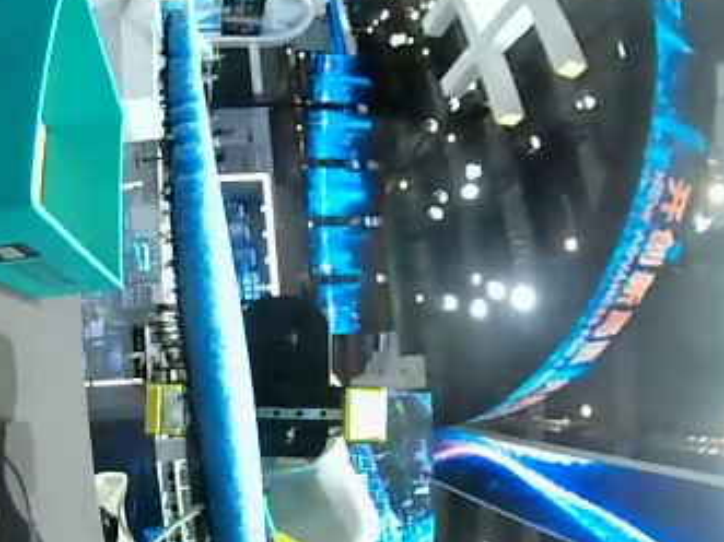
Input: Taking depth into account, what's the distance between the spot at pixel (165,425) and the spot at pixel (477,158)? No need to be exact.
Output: 22 ft
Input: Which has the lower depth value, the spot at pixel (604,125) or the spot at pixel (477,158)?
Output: the spot at pixel (604,125)
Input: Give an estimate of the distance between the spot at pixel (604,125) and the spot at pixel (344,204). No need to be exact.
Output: 13 ft
